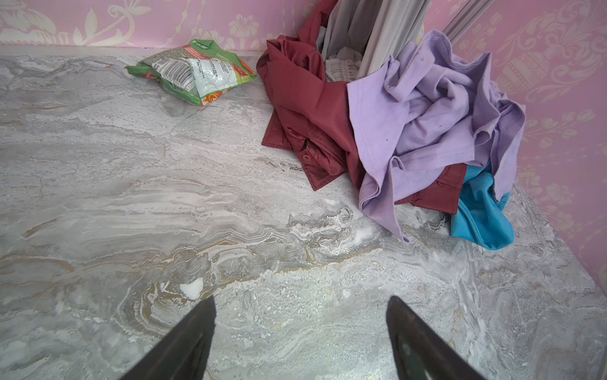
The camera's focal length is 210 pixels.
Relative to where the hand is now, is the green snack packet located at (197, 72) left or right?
left
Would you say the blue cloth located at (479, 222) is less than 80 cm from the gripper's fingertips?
Yes
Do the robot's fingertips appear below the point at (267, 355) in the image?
No
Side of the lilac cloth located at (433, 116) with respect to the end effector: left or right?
right
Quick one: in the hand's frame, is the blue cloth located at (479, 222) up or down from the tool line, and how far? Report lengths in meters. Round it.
down 0.13
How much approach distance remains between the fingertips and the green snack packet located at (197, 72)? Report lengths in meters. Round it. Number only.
0.26
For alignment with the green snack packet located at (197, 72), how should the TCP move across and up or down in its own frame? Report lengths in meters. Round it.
left 0.14; up 0.09
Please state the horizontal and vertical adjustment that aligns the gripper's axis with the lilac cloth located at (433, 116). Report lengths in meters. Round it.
right 0.19; up 0.04
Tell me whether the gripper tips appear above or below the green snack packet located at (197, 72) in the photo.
Below
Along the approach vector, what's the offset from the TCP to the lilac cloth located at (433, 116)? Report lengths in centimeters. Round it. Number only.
24
